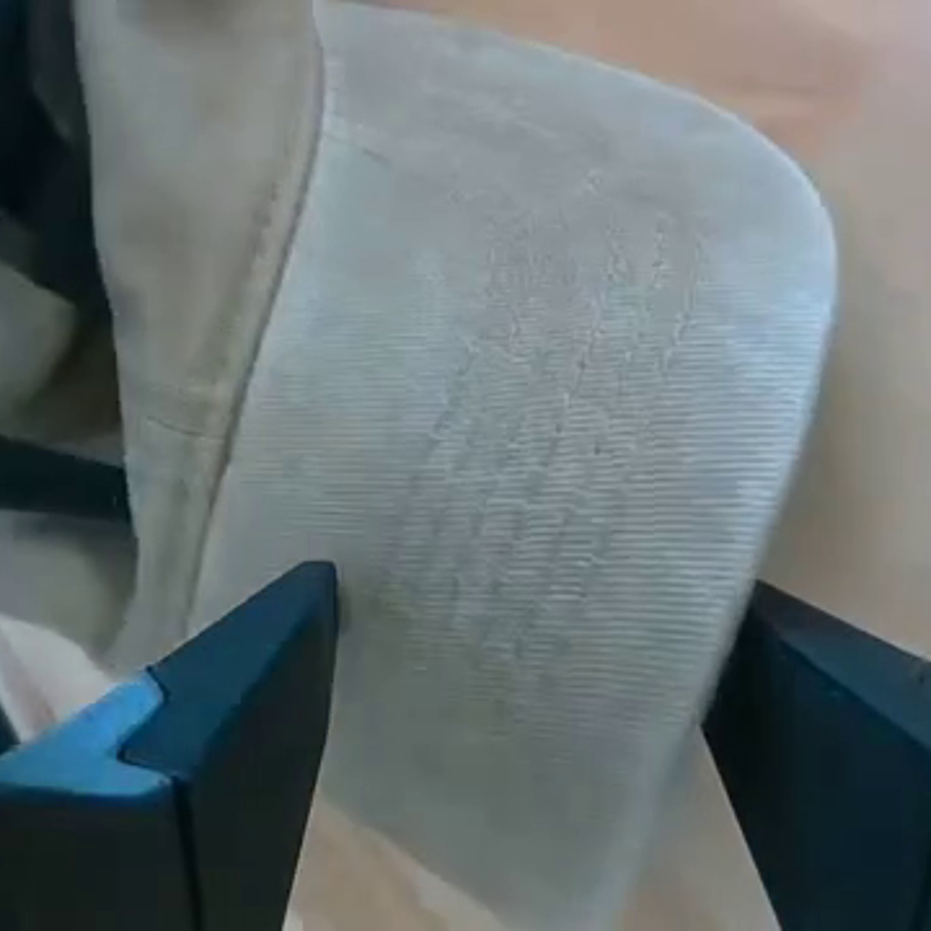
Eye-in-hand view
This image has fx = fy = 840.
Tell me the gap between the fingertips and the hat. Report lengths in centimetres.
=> Roughly 4.7 cm.
